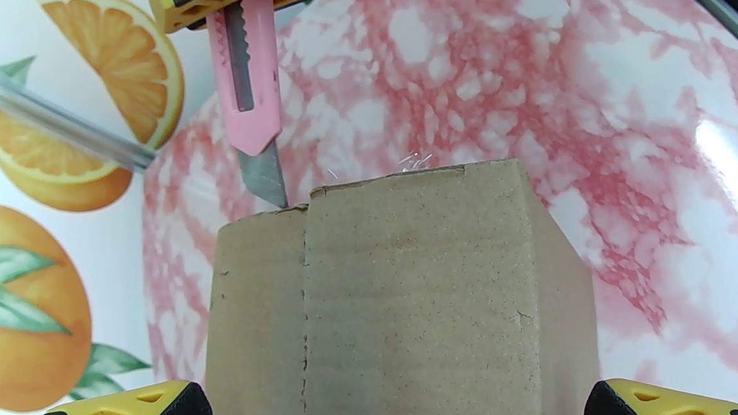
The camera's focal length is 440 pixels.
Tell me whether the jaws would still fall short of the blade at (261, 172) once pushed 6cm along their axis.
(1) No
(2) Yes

(2) Yes

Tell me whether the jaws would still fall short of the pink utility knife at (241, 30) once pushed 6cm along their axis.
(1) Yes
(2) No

(1) Yes

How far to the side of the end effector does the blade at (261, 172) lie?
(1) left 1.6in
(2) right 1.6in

(1) left 1.6in

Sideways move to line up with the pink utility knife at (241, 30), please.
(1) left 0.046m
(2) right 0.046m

(1) left 0.046m

